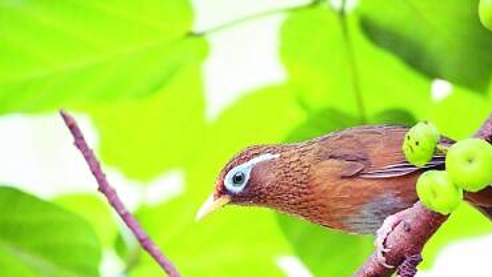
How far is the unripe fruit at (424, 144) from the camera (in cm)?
254.0
